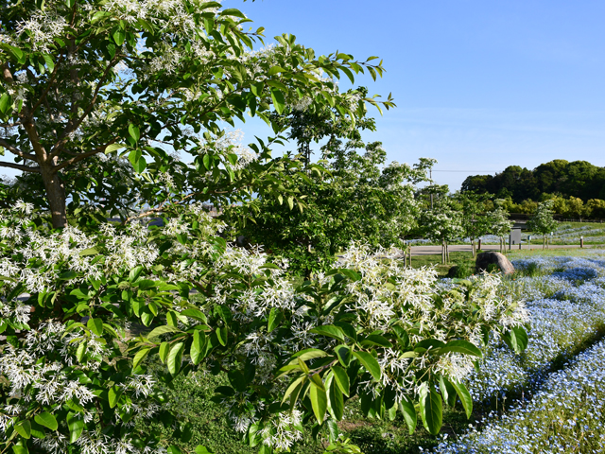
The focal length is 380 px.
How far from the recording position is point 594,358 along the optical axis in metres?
5.11

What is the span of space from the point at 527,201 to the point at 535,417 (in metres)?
58.0

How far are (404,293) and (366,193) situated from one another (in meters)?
6.55

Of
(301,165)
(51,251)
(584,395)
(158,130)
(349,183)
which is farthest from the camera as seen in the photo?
(349,183)

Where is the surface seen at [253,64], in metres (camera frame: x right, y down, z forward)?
(-0.33, -1.10, 2.56)

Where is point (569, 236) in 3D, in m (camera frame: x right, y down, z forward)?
(27.02, 1.01, 37.48)

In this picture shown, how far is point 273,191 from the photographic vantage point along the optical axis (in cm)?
278

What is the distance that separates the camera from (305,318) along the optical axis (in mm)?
1789

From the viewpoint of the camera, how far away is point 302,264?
6.59m

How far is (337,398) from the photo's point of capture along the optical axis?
4.07 ft

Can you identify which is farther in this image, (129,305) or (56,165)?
(56,165)

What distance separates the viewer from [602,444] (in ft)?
10.9

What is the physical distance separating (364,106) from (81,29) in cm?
195

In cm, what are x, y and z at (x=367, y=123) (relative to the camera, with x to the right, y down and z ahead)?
(65, -103, 372)

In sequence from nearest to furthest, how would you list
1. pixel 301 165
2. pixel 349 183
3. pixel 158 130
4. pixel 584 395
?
pixel 158 130
pixel 301 165
pixel 584 395
pixel 349 183

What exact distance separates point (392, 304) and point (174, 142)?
1.95 m

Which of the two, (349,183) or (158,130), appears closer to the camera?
(158,130)

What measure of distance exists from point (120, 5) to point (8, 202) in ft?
6.88

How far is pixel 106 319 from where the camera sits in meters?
2.56

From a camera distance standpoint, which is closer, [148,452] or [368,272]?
[368,272]

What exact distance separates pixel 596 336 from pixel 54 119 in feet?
28.5

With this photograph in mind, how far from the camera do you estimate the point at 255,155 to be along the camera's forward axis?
9.35 feet

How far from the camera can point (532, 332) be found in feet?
21.2
